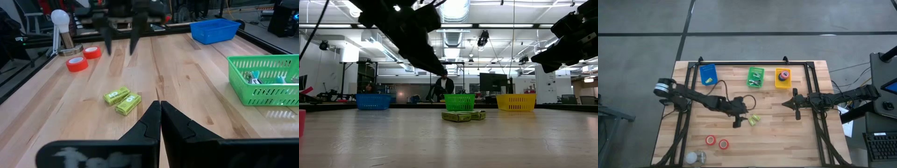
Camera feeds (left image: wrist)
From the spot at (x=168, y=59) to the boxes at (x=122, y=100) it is 0.236 metres.
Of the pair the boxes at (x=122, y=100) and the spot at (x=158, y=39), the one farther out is the spot at (x=158, y=39).
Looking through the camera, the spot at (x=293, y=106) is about 0.273 metres away.
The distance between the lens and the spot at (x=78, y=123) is 0.281 metres.
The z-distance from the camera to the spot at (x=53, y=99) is 0.348 metres.
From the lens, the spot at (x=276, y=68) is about 0.329 metres away.
